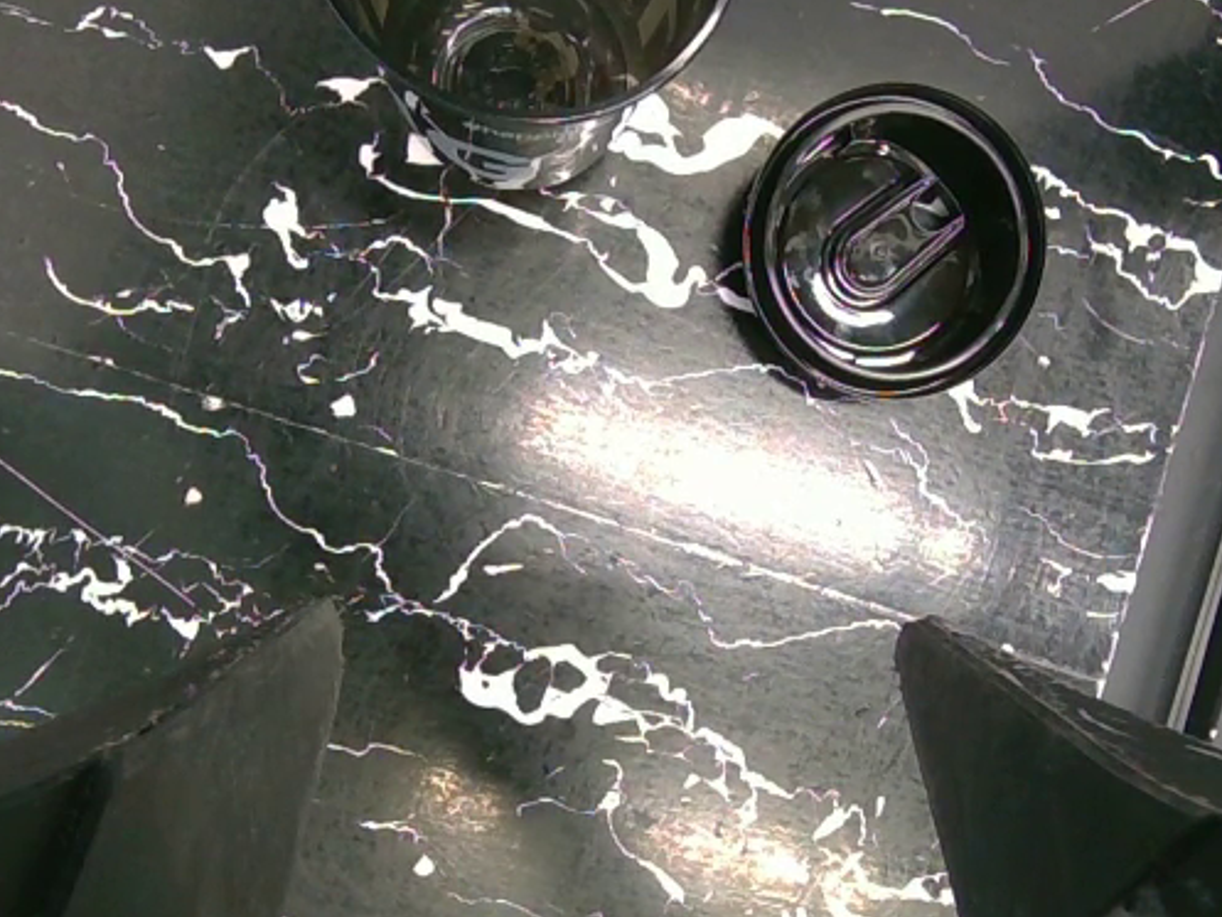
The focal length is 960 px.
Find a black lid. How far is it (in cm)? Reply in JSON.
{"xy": [893, 222], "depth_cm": 29.1}
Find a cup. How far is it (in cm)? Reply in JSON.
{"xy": [517, 30], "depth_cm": 27.9}
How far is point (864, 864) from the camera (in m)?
0.304
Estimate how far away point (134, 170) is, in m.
0.264
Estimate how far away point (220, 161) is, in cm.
26.7
